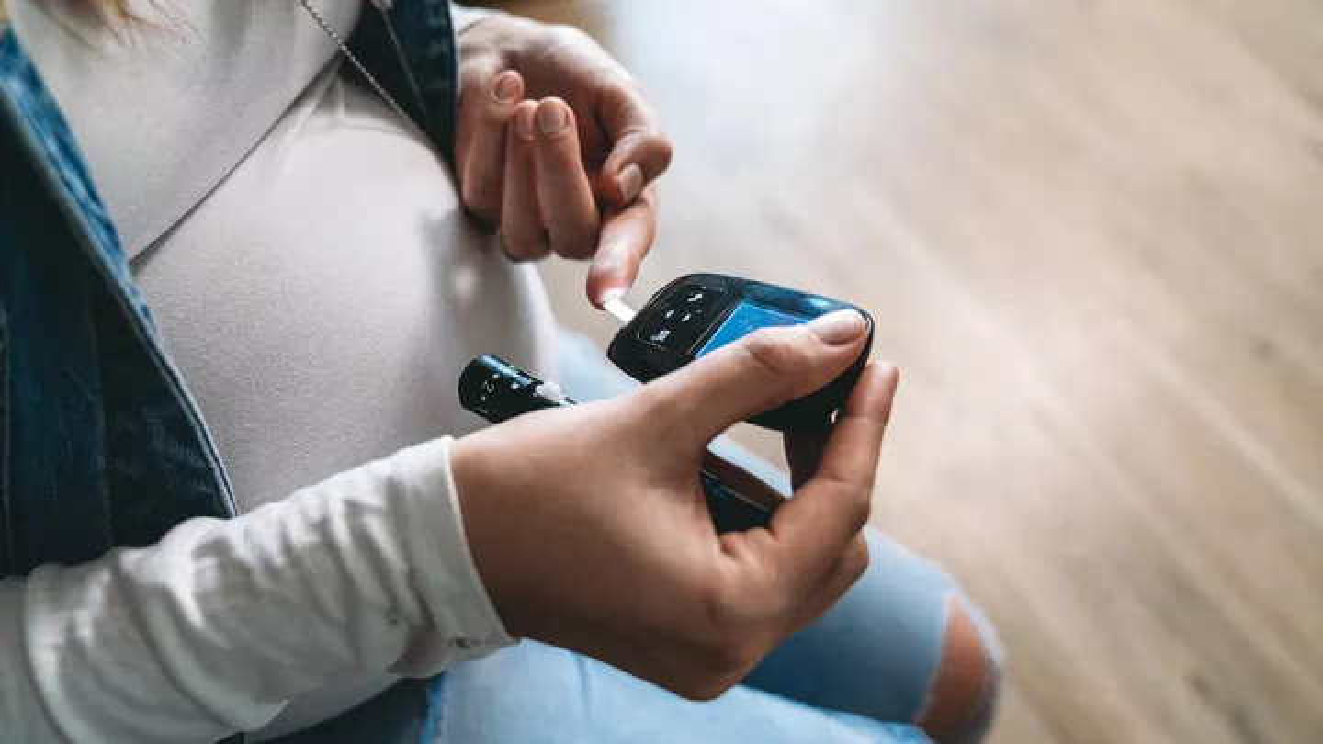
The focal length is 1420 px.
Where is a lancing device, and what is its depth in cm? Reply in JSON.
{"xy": [537, 395], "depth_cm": 44.7}
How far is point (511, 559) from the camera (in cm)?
38.7
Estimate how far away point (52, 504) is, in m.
0.41
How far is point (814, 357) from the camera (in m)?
0.41
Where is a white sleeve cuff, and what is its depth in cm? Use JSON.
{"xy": [443, 568], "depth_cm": 38.8}
